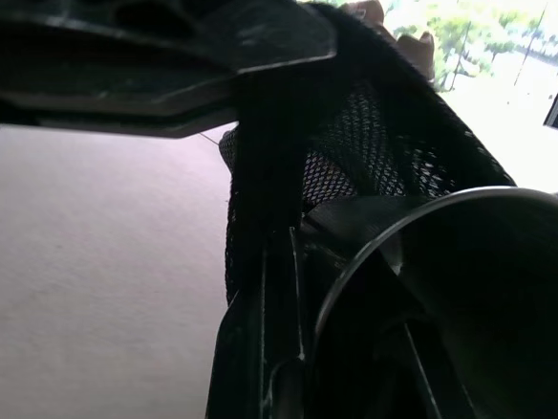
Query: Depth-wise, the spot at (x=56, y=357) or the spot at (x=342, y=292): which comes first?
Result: the spot at (x=342, y=292)
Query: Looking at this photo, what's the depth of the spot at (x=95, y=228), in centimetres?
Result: 24.0 cm
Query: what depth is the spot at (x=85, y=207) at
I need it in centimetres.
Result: 25.7 cm
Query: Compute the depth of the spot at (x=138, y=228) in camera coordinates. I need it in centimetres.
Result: 24.5 cm
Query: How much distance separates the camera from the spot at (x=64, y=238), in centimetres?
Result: 22.8 cm
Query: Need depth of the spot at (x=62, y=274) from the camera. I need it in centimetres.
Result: 20.5 cm
